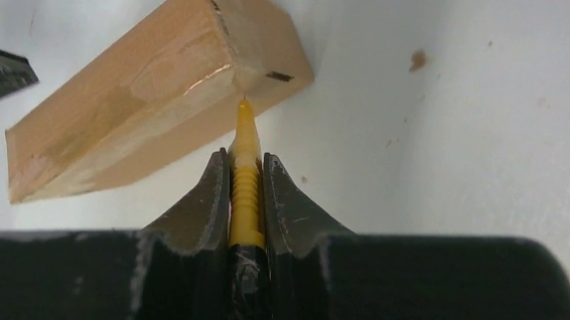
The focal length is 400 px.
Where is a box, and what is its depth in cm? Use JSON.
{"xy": [159, 96], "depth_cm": 18.9}
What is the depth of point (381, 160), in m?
0.227
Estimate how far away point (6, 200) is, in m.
0.417
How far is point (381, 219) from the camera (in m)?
0.225
